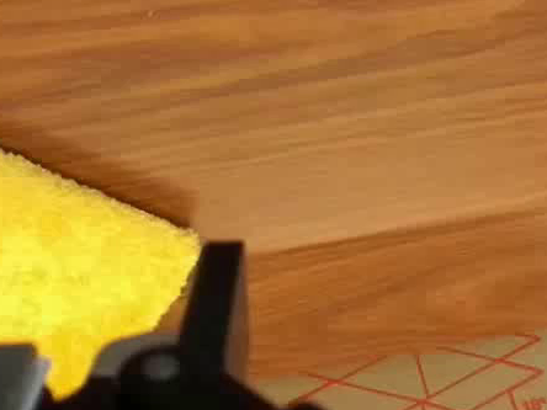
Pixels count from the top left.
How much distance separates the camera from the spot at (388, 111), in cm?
42.4 centimetres
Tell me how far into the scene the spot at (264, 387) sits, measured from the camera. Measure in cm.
51.9 centimetres
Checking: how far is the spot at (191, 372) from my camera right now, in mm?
116 millimetres
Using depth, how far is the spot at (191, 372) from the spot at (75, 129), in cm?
31.3 centimetres
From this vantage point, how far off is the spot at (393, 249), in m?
0.475 metres
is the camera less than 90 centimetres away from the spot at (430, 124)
yes
